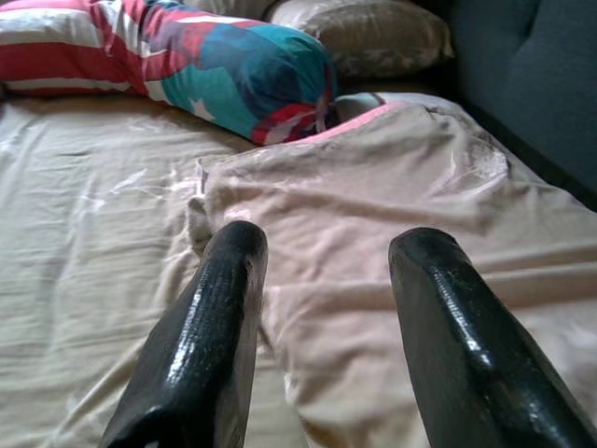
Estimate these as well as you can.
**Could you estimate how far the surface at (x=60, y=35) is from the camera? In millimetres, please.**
Approximately 805mm.

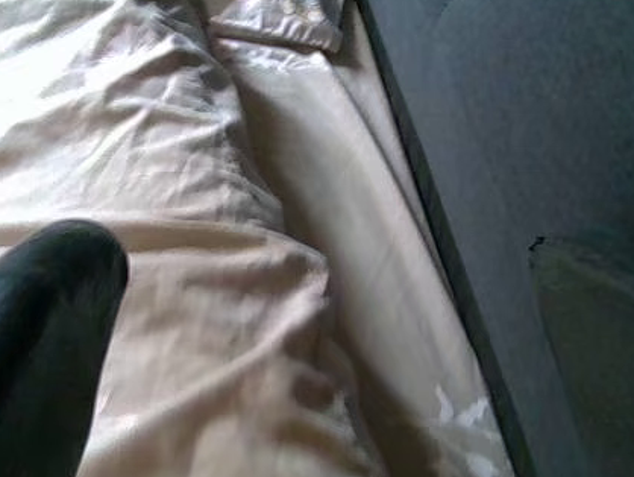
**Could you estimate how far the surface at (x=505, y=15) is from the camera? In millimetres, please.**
Approximately 361mm.

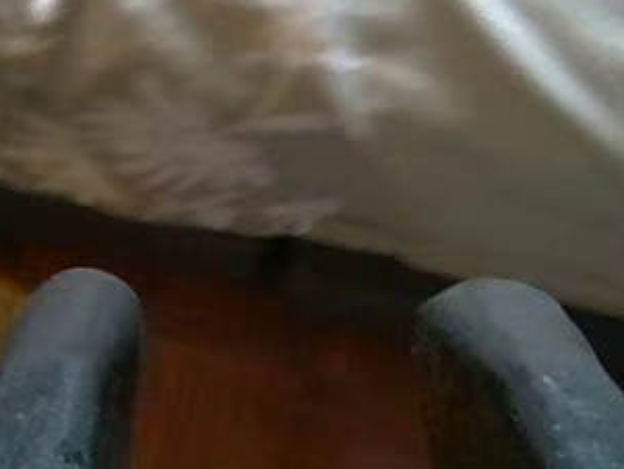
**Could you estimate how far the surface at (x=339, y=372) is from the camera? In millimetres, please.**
Approximately 712mm.

